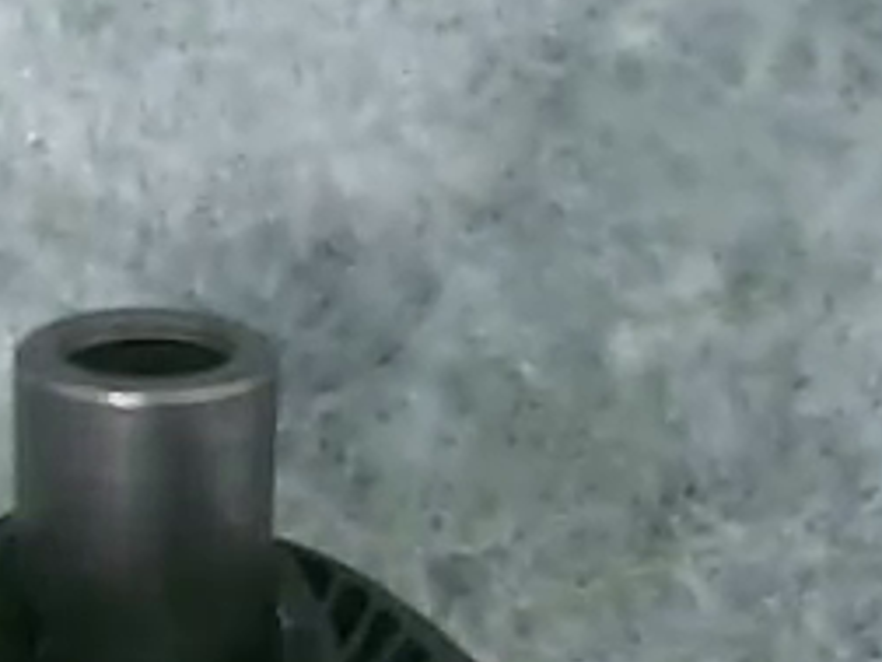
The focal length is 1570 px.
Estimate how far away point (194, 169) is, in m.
0.139
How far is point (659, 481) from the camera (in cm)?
14.4
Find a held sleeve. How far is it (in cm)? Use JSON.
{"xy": [141, 429], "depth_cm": 10.8}
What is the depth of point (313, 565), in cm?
12.2
